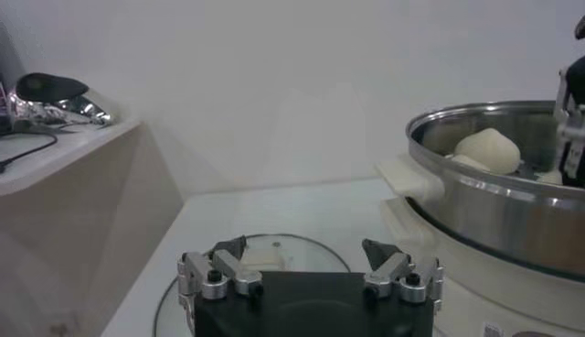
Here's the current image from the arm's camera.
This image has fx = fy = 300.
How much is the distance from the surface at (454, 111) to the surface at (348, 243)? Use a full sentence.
The segment joining the surface at (454, 111) and the surface at (348, 243) has a length of 26.5 cm.

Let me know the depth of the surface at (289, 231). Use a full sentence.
The surface at (289, 231) has a depth from the camera of 56.8 cm.

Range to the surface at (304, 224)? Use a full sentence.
In camera coordinates, the surface at (304, 224) has a depth of 58.1 cm.

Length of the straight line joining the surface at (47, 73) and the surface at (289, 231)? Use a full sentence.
Measured point to point, the surface at (47, 73) and the surface at (289, 231) are 60.6 cm apart.

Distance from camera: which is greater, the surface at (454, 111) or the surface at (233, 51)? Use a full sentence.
Out of the surface at (454, 111) and the surface at (233, 51), the one further from the camera is the surface at (233, 51).

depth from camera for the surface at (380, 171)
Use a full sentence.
The surface at (380, 171) is at a depth of 32.7 cm.

